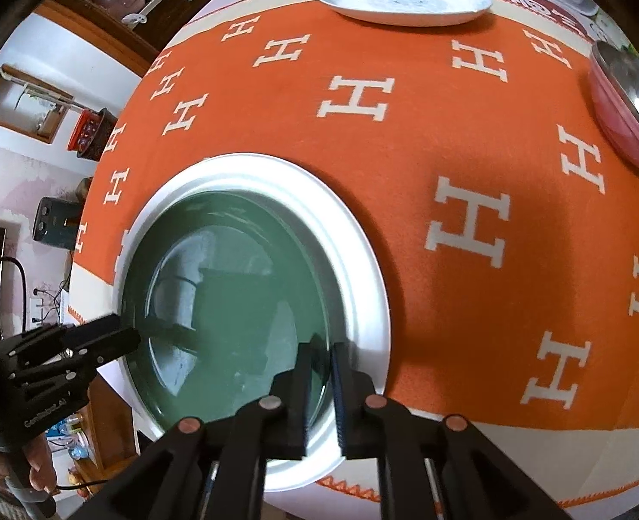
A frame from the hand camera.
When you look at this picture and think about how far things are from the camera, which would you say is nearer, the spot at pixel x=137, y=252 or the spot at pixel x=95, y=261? spot at pixel x=137, y=252
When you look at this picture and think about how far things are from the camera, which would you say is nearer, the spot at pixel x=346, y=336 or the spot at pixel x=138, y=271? spot at pixel x=346, y=336
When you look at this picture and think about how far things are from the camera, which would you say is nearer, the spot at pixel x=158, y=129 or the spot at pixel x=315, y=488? spot at pixel x=315, y=488
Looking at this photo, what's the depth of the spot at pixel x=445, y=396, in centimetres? 11.6
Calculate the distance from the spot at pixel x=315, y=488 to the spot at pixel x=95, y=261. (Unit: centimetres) 32.1
